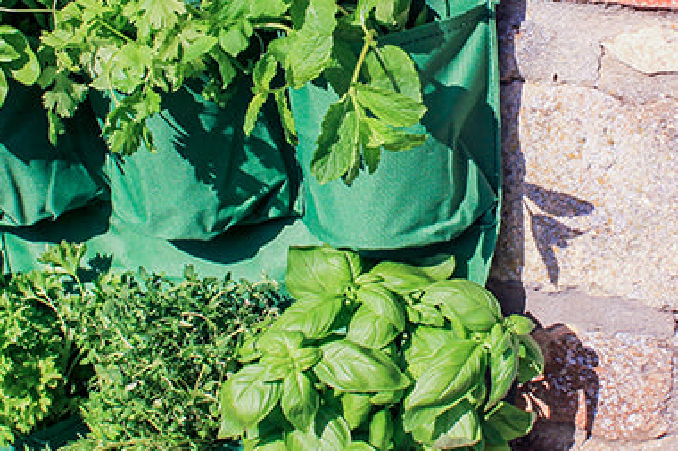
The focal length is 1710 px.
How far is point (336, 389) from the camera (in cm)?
100.1
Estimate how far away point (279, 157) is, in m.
1.058
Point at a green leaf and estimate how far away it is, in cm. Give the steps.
Position in the image: (359, 369)
Opposite edges: (320, 359), (409, 382)
Span in the image = sqrt((409 - 320)^2 + (382 - 359)^2) = 92 px
Physical span ≈ 5.3 cm
Depth = focal length * physical span / span in the image = 1710 * 5.3 / 92 = 98.5 cm
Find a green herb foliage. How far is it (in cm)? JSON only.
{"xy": [375, 387], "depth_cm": 98.7}
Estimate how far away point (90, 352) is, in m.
1.082
